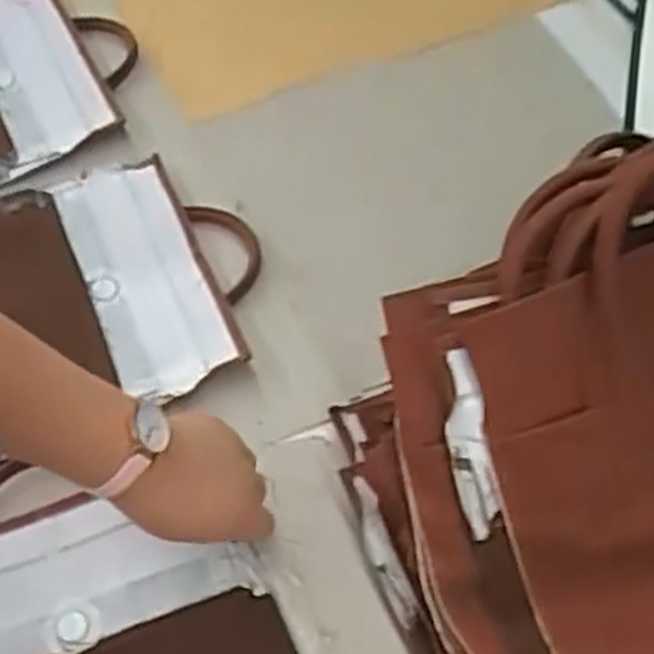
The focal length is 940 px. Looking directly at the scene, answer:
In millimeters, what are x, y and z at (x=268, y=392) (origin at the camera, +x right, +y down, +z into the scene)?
(-44, 49, 694)

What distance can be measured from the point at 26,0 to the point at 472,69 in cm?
45.6

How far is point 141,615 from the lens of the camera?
1.888 feet

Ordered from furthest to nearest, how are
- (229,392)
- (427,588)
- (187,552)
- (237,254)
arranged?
1. (237,254)
2. (229,392)
3. (187,552)
4. (427,588)

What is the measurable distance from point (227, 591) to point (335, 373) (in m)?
0.184

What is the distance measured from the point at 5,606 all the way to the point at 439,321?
12.75 inches

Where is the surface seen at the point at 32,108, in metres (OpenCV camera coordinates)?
(-0.280, -0.207, 0.883)

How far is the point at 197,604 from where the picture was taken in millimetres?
583

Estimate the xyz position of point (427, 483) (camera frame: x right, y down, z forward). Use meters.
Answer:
(0.054, 0.087, 0.522)

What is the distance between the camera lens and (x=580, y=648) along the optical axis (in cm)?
52.1

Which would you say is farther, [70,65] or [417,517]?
[70,65]

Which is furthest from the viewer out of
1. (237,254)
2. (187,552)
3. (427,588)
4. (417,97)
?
(417,97)

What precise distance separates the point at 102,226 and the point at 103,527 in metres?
0.283

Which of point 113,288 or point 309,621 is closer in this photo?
point 309,621

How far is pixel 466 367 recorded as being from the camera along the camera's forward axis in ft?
1.614

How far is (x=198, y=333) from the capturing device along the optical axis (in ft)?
2.264

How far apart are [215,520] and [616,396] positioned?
22.6 centimetres

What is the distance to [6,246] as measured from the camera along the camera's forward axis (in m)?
0.764

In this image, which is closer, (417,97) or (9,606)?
(9,606)

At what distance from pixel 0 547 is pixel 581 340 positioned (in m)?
0.379

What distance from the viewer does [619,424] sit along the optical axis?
499mm

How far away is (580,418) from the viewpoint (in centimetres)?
49.4

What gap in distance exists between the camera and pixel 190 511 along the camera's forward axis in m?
0.531
